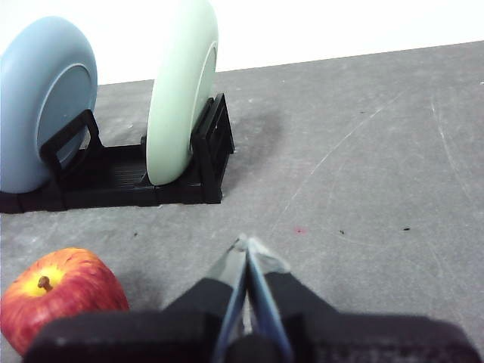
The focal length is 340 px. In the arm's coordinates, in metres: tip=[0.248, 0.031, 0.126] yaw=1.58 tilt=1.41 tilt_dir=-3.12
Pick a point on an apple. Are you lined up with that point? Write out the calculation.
Apple: pixel (69, 283)
Spot straight below the gripper: below the picture
Gap right in the picture ≈ -0.114 m
Gap up in the picture ≈ 0.045 m
Picture right, in the arm's axes = (cos(yaw), sin(yaw)) = (cos(1.58), sin(1.58)) = (-0.009, 1.000)
Picture up, in the arm's axes = (-sin(yaw), cos(yaw)) = (-1.000, -0.009)
Move = gap right × picture right + gap up × picture up = -0.114 × (-0.009, 1.000) + 0.045 × (-1.000, -0.009) = (-0.044, -0.114) m
New position = tip + move = (0.248, 0.031) + (-0.044, -0.114) = (0.204, -0.083) m
Length of the move = √((-0.044)² + (-0.114)²) = 0.122 m
Lined up (within 0.02 m)? 0.122 ≥ 0.02, so no
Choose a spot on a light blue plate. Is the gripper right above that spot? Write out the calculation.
Light blue plate: pixel (48, 64)
Spot straight below the gripper: below the picture
Gap right in the picture ≈ -0.184 m
Gap up in the picture ≈ 0.231 m
Picture right, in the arm's axes = (cos(yaw), sin(yaw)) = (cos(1.58), sin(1.58)) = (-0.009, 1.000)
Picture up, in the arm's axes = (-sin(yaw), cos(yaw)) = (-1.000, -0.009)
Move = gap right × picture right + gap up × picture up = -0.184 × (-0.009, 1.000) + 0.231 × (-1.000, -0.009) = (-0.229, -0.186) m
New position = tip + move = (0.248, 0.031) + (-0.229, -0.186) = (0.019, -0.155) m
Length of the move = √((-0.229)² + (-0.186)²) = 0.295 m
Lined up (within 0.02 m)? 0.295 ≥ 0.02, so no
